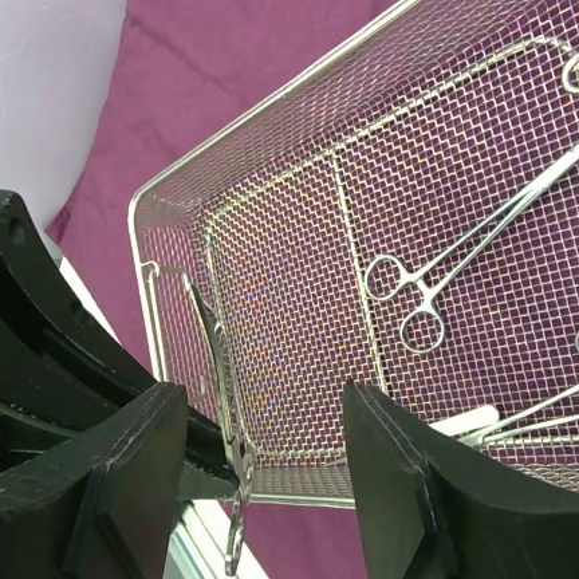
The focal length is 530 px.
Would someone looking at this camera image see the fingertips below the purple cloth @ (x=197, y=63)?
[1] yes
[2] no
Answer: 1
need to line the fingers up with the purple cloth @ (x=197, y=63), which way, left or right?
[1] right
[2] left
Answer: 2
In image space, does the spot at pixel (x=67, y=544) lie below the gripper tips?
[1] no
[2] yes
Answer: 2
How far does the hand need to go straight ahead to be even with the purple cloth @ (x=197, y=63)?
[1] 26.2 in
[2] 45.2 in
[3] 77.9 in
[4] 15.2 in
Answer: 4
